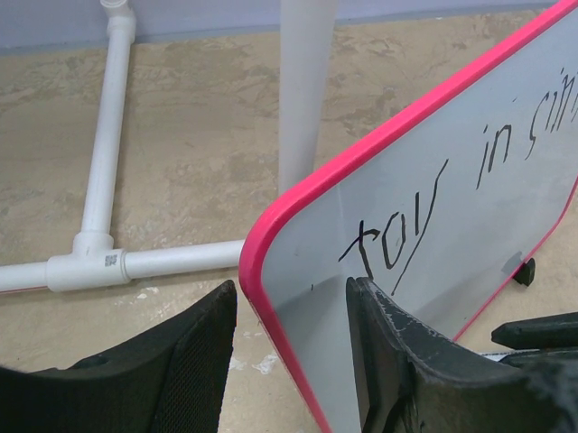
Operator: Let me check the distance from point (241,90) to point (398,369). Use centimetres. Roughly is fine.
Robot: about 49 centimetres
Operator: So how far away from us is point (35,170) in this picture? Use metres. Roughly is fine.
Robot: about 0.45 metres
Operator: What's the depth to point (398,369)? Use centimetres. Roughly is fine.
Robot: about 8 centimetres
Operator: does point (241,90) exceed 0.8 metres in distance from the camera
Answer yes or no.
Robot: no
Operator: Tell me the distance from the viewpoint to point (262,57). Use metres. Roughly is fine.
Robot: about 0.55 metres
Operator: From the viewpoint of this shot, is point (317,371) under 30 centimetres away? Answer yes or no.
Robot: yes
